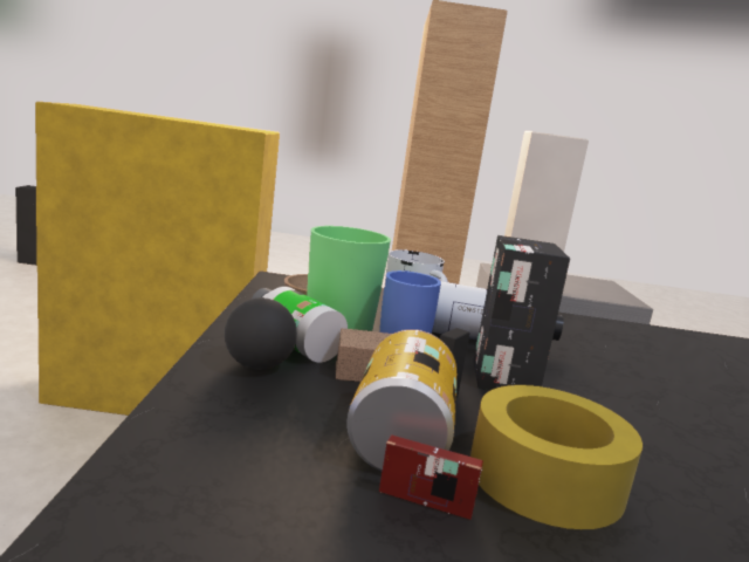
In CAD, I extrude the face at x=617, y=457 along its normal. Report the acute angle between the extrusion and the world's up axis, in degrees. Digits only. 1
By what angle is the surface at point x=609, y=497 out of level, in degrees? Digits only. 90
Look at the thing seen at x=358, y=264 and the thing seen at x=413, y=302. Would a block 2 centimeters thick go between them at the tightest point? no
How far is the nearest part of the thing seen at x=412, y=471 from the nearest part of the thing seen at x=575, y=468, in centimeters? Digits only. 2
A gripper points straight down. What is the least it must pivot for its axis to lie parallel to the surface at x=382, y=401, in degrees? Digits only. 0
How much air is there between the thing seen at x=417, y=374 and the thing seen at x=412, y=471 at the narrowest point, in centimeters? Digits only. 1
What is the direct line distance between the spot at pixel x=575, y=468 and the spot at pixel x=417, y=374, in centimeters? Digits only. 12
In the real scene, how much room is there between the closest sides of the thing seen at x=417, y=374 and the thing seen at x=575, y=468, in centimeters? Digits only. 2
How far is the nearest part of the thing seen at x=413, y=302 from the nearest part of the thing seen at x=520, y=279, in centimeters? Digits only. 5
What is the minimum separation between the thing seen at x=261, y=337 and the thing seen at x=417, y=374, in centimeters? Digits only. 8
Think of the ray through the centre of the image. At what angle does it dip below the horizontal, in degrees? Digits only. 15
